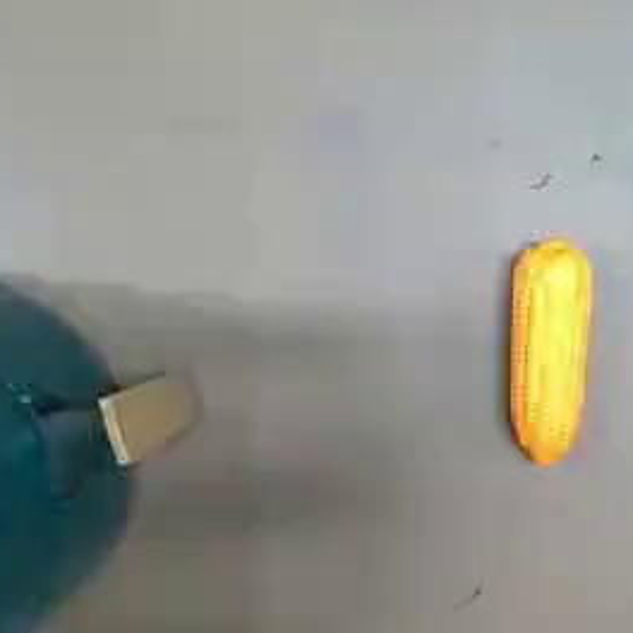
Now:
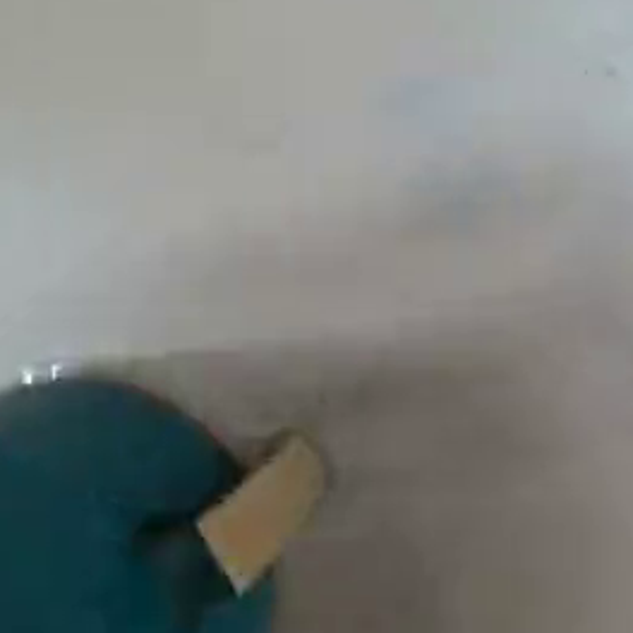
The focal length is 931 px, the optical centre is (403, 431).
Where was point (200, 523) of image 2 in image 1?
[102, 402]
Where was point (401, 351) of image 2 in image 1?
[283, 323]
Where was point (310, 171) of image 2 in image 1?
[242, 158]
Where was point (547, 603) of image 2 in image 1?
[358, 562]
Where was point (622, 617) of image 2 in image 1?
[416, 585]
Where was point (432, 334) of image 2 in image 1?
[312, 315]
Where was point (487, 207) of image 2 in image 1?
[379, 223]
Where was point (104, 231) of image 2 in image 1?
[49, 163]
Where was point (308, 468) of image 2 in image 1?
[182, 403]
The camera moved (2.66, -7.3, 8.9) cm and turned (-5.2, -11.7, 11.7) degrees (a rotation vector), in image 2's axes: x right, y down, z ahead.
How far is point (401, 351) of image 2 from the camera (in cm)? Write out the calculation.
Match in image 1: (283, 323)
Lens distortion: small
With the camera's turn undone = (283, 323) rotated by (5.2, 11.7, -11.7) degrees = (444, 245)
Shift in y = 245 - 351 = -106 px
Pixels from centre = 245 - 431 = -186 px
Depth = (focal length · move down - pixels from centre · move ahead) / shift = (931 · (-7.3) - (-186) · 8.9) / (-106) = (-6796.3 - (-1655.4)) / (-106) = -5140.9 / (-106) = 48.5 cm
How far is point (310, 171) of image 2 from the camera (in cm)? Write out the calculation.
Match in image 1: (242, 158)
Lens distortion: small
With the camera's turn undone = (242, 158) rotated by (5.2, 11.7, -11.7) degrees = (370, 90)
Shift in y = 90 - 171 = -81 px
Pixels from centre = 90 - 431 = -341 px
Depth = (focal length · move down - pixels from centre · move ahead) / shift = (931 · (-7.3) - (-341) · 8.9) / (-81) = (-6796.3 - (-3034.9)) / (-81) = -3761.4 / (-81) = 46.4 cm
